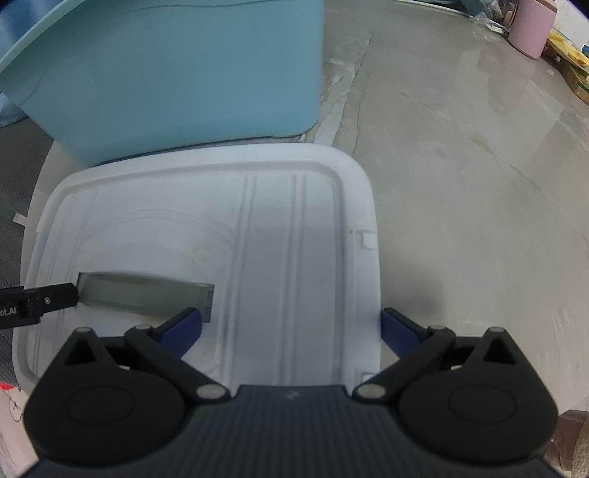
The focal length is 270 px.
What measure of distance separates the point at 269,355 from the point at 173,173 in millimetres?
151

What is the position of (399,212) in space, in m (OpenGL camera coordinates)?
(0.076, 0.024, -0.183)

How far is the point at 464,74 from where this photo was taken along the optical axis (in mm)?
247

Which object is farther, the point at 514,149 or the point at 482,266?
the point at 514,149

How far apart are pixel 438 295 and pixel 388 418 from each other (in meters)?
0.14

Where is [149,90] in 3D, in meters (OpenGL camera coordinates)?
(-0.102, 0.112, -0.154)

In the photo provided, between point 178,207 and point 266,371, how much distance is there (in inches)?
5.02

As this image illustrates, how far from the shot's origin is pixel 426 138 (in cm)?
20.7

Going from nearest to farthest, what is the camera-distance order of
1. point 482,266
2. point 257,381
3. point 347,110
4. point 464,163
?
point 257,381 < point 482,266 < point 464,163 < point 347,110

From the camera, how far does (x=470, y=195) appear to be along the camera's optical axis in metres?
0.18

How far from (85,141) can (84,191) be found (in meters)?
0.06

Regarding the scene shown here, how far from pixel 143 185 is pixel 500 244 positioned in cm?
28.4

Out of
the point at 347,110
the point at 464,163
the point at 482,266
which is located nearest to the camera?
the point at 482,266

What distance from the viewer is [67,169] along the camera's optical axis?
252 millimetres

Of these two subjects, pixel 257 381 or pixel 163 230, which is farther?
pixel 163 230

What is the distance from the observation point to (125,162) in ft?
0.66

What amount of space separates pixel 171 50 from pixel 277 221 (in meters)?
0.13

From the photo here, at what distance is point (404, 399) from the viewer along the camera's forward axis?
51 mm

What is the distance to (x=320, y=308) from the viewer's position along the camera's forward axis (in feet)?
0.50

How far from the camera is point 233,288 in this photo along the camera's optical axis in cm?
16.2

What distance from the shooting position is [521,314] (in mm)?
143

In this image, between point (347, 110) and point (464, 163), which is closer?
point (464, 163)

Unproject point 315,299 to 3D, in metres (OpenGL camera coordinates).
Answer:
(0.013, -0.030, -0.154)
